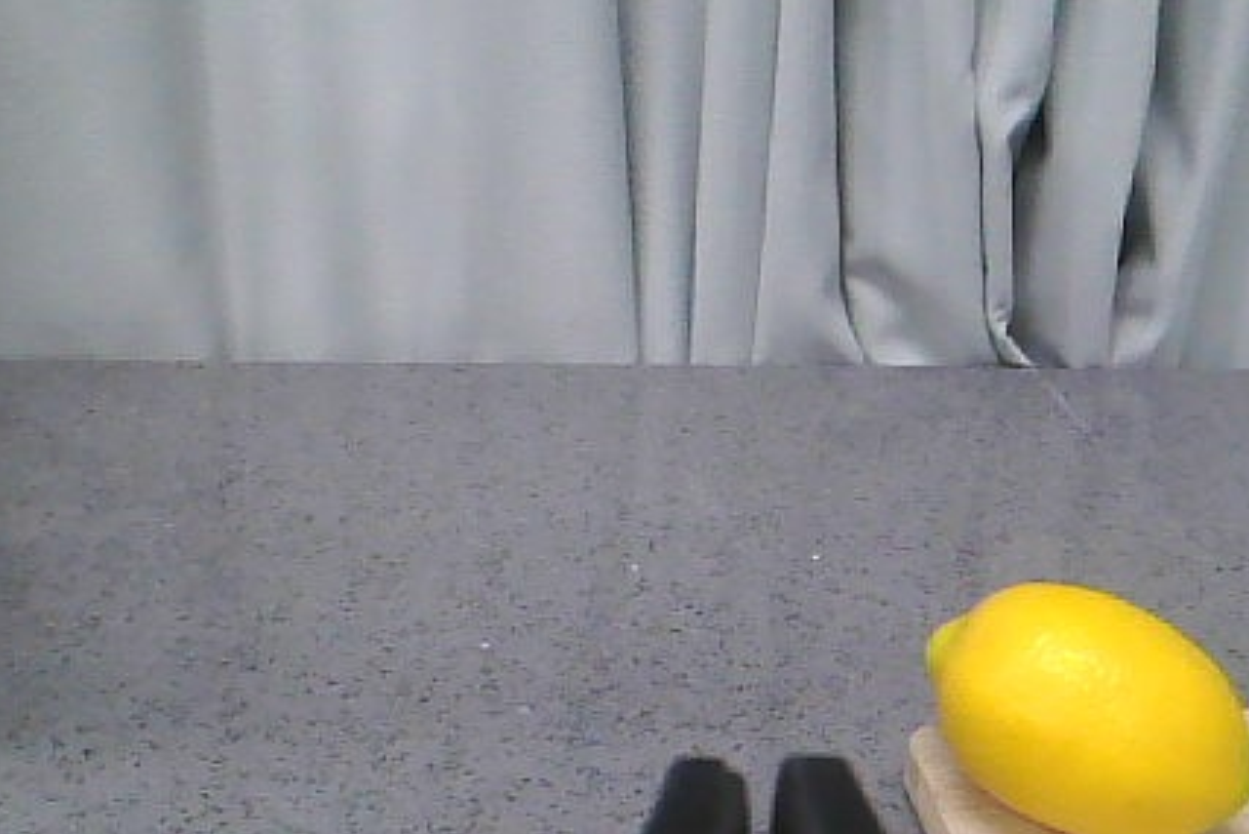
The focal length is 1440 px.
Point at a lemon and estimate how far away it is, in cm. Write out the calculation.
Position in the image: (1083, 706)
Opposite edges: (946, 743), (1233, 685)
Span in pixels = √((1233 − 946)² + (743 − 685)²) = 293 px
Actual span ≈ 7.7 cm
Distance = focal length × actual span ÷ span in pixels = 1440 × 7.7 ÷ 293 = 37.8 cm
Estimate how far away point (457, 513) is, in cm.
57.8
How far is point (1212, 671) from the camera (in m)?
0.38
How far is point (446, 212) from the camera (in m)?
0.69
